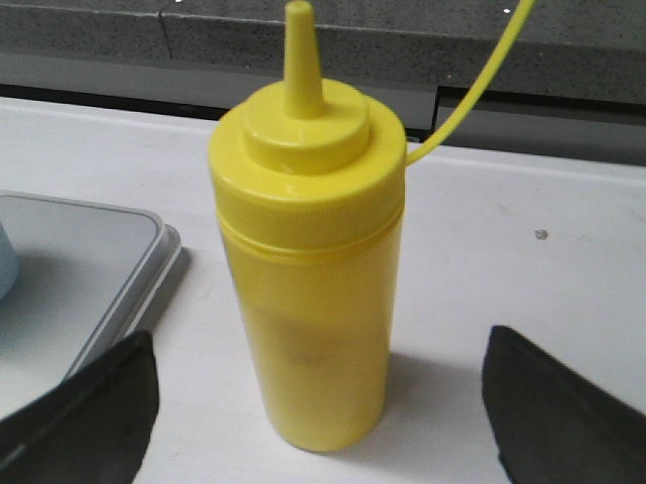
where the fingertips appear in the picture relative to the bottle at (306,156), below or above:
below
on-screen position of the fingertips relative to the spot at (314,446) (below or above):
above
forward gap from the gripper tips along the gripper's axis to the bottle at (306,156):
3.1 cm
